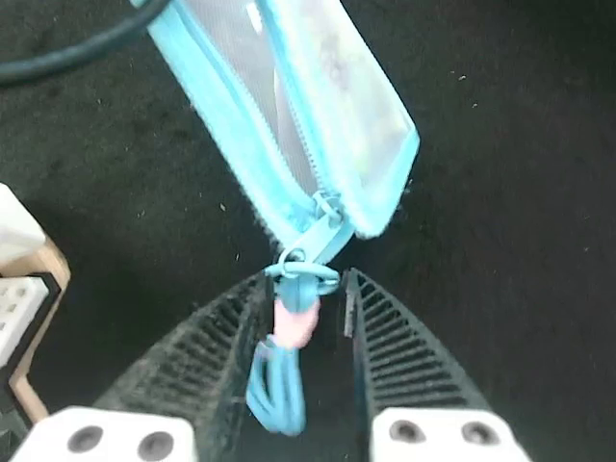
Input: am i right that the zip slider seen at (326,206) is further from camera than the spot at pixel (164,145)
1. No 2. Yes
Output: 1. No
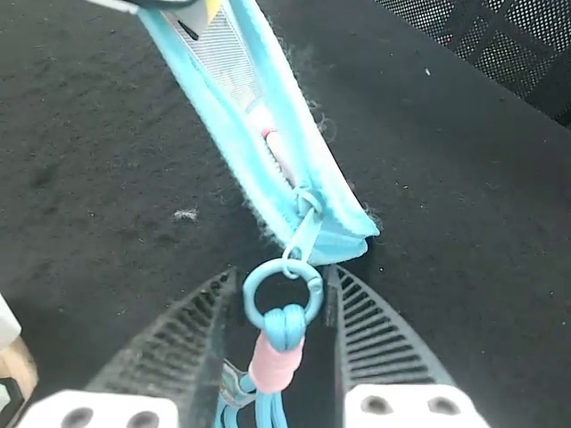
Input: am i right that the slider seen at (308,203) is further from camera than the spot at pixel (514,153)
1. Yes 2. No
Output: 2. No
